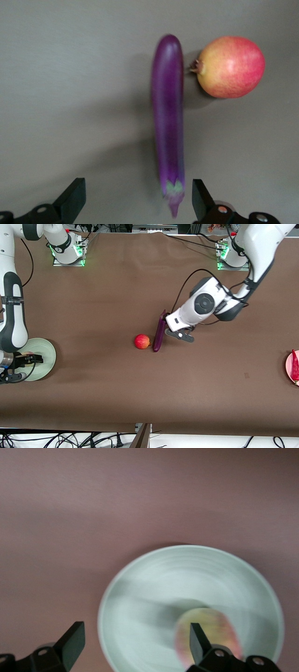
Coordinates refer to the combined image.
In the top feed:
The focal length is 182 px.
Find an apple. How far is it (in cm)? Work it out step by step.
Location: (229, 66)
Endpoints: (207, 45), (252, 89)
Size in the image = √((252 − 207)² + (89 − 45)²) = 63 px
Physical size ≈ 7.6 cm
Depth = focal length × physical size / size in the image = 182 × 7.6 / 63 = 22.0 cm
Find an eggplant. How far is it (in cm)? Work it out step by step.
Location: (168, 121)
Endpoints: (154, 126), (182, 125)
Size in the image = √((182 − 154)² + (126 − 125)²) = 28 px
Physical size ≈ 3.7 cm
Depth = focal length × physical size / size in the image = 182 × 3.7 / 28 = 24.1 cm
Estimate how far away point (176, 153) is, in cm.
23.8
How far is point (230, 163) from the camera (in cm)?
30.5
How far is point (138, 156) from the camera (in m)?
0.266
